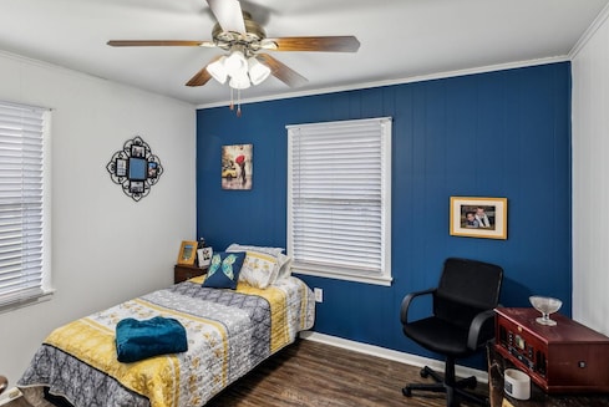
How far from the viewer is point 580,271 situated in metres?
2.55

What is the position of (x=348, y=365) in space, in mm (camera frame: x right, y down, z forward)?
(369, 1396, 3257)

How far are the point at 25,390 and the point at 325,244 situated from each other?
2522mm

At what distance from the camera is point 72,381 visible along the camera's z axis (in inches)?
85.3

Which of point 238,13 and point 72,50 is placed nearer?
point 238,13

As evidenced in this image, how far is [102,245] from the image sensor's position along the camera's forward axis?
10.8ft

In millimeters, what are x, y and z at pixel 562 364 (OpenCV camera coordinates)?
(1250, 780, 1881)

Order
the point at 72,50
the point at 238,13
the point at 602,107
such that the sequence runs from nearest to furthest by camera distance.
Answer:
the point at 238,13 < the point at 602,107 < the point at 72,50

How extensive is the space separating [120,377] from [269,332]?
1.25 m

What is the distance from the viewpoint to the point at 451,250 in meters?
3.14

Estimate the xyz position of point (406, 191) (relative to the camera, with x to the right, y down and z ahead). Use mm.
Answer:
(888, -112, 3290)

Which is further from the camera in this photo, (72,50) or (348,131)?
(348,131)

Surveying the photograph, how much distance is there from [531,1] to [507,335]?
1.84 m

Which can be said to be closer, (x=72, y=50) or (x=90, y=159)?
(x=72, y=50)

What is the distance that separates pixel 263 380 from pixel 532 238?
2.34 meters

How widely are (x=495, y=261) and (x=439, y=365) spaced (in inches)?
39.5

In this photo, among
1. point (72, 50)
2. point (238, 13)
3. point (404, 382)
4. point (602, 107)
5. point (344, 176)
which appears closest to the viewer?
point (238, 13)

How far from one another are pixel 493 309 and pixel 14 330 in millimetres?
3428

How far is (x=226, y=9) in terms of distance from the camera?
1547 mm

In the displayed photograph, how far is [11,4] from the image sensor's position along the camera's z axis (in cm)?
186

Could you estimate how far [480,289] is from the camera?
282 centimetres

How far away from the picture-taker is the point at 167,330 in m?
2.19

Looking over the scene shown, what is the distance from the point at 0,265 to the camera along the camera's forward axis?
8.48 ft
